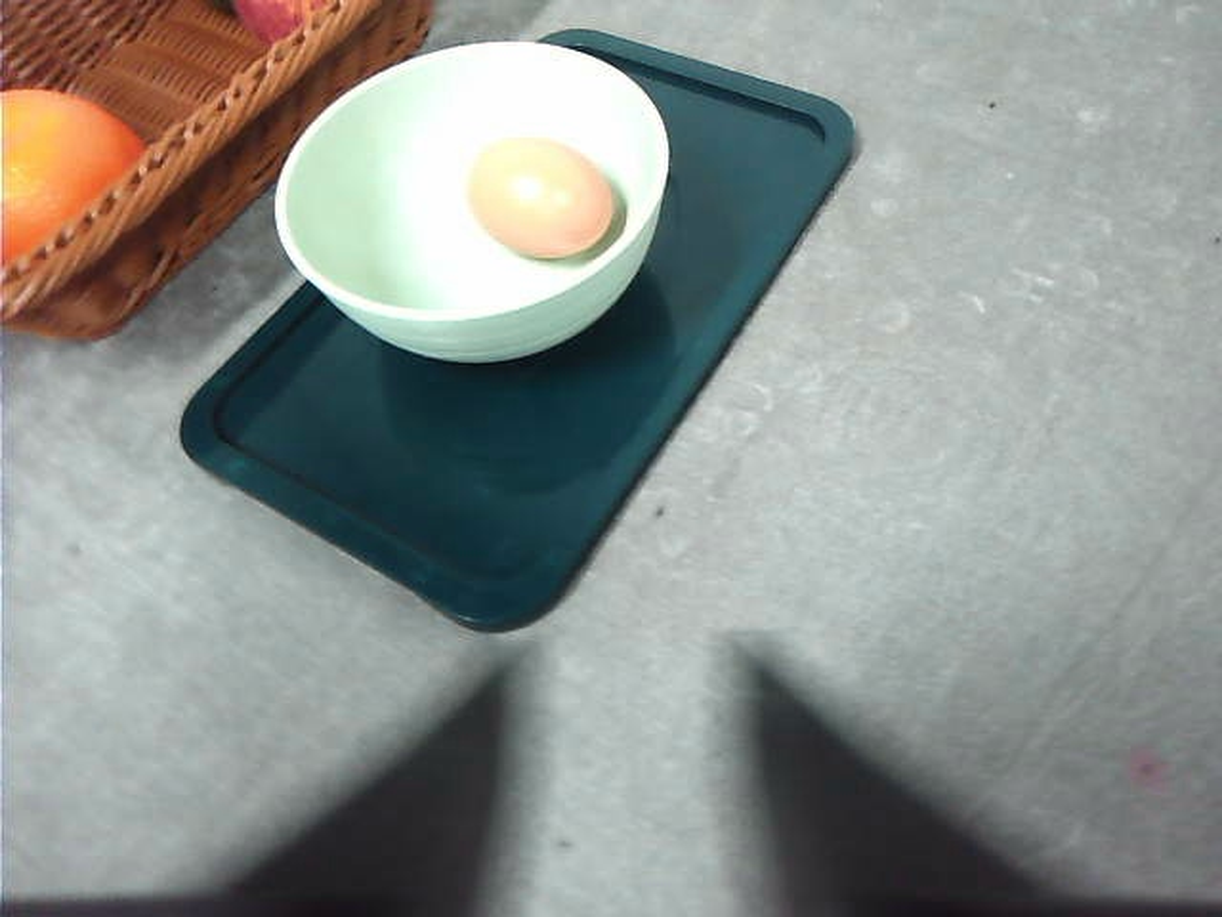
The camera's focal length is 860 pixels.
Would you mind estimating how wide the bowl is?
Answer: Width-wise, the bowl comes in at 0.129 m.
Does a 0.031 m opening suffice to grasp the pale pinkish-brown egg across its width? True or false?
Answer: false
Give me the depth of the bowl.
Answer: Judging by eye, the bowl is 0.326 m from the camera.
